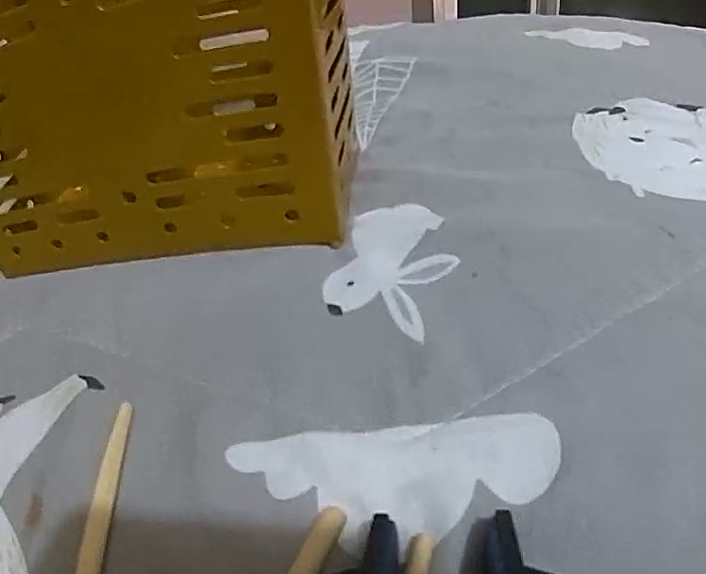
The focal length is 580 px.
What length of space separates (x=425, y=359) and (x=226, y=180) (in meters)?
0.09

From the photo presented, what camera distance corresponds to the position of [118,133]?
17.7cm

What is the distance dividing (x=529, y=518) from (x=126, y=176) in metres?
0.16

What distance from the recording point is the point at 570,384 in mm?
142

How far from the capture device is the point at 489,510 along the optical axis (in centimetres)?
12.0

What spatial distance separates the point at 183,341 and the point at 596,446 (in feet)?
0.40

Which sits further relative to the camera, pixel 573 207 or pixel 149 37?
pixel 573 207

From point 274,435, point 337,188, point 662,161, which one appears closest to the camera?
point 274,435

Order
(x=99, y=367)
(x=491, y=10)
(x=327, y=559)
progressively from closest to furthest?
(x=327, y=559)
(x=99, y=367)
(x=491, y=10)

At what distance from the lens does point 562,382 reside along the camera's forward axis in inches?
5.63

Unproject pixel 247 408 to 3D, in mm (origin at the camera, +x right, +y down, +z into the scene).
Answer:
(-28, 31, 151)

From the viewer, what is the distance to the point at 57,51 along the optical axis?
15.8 centimetres

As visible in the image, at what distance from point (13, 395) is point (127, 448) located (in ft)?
0.19

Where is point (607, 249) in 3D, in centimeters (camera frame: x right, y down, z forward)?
(8.3, -1.4, 18.0)

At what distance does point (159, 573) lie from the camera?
118mm

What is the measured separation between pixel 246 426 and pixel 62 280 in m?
0.11

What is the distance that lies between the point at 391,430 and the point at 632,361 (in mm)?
69

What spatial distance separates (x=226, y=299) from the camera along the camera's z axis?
184 millimetres

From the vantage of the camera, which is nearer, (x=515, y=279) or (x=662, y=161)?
(x=515, y=279)

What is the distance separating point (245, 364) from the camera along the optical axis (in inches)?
6.38

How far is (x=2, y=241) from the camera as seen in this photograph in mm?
208

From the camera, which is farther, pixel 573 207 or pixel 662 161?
pixel 662 161

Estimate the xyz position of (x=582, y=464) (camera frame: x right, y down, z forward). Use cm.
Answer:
(5.4, 4.1, 12.4)
